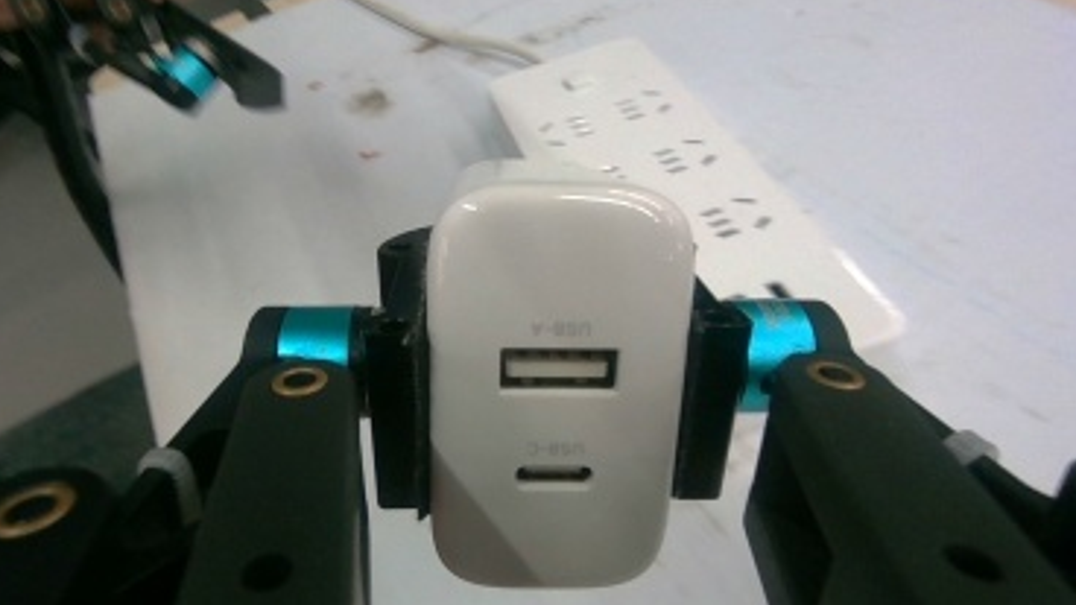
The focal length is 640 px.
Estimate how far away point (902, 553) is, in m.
0.052
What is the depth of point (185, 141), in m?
0.408
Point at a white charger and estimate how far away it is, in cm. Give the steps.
Position in the image: (562, 246)
Endpoints: (431, 367), (679, 388)
Size in pixels = sqrt((679 - 431)^2 + (388 - 367)^2) = 249 px
Actual size ≈ 3.4 cm
Depth = focal length * actual size / size in pixels = 640 * 3.4 / 249 = 8.7 cm
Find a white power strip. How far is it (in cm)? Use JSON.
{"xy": [600, 115], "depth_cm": 30.0}
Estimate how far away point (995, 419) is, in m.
0.208
